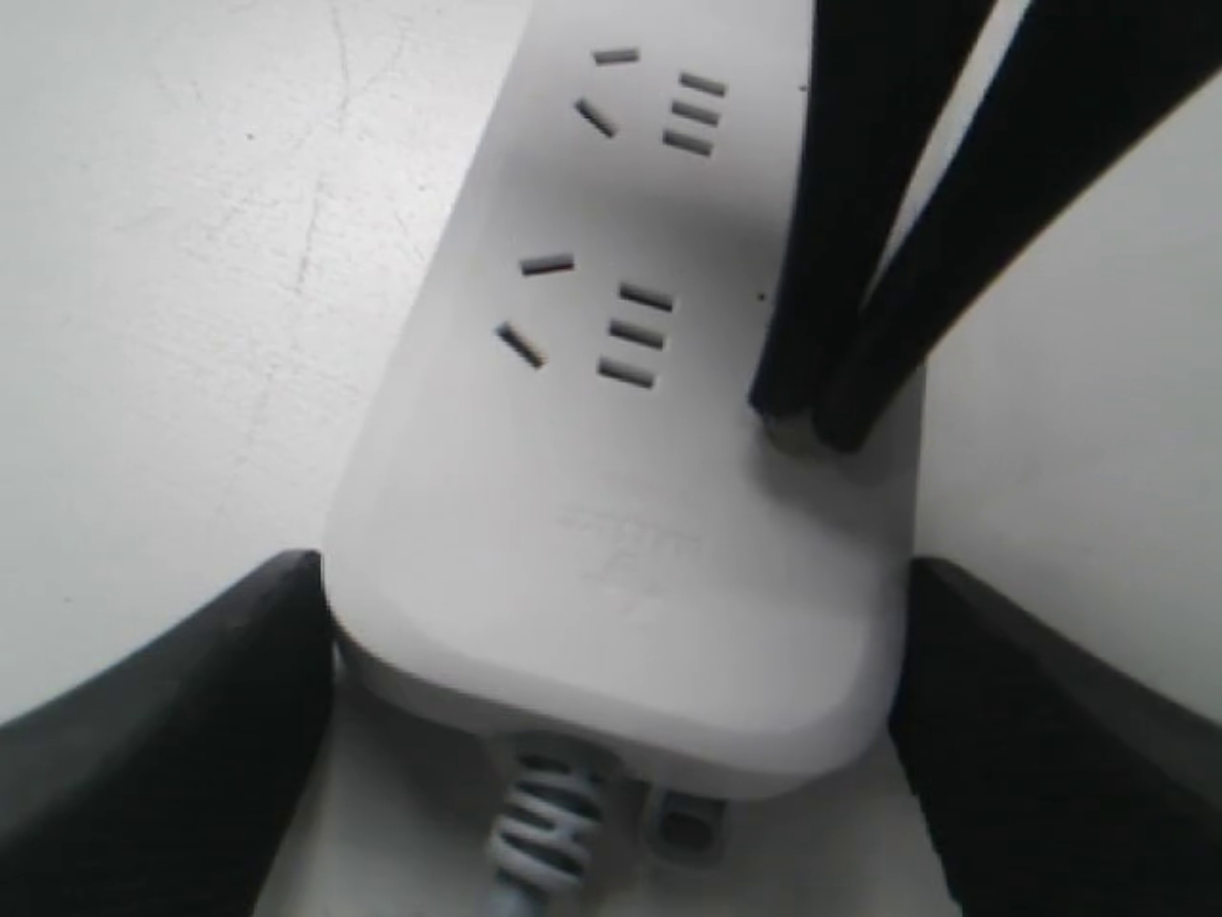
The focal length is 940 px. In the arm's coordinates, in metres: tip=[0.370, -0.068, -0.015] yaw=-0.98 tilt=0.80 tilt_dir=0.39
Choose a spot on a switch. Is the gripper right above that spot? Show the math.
Switch: at (787, 438)
Spot straight below the gripper: (620, 666)
Offset right in the picture: about 0.014 m
Offset up in the picture: about 0.023 m
Picture right, in the arm's axes = (cos(yaw), sin(yaw)) = (cos(-0.98), sin(-0.98)) = (0.557, -0.830)
Picture up, in the arm's axes = (-sin(yaw), cos(yaw)) = (0.830, 0.557)
Move = offset right * picture right + offset up * picture up = 0.014 * (0.557, -0.830) + 0.023 * (0.830, 0.557) = (0.027, 0.001) m
New position = tip + move = (0.370, -0.068) + (0.027, 0.001) = (0.397, -0.067) m
Length of the move = sqrt(0.027^2 + 0.001^2) = 0.027 m
Lined up (within 0.02 m)? 0.027 >= 0.02, so no
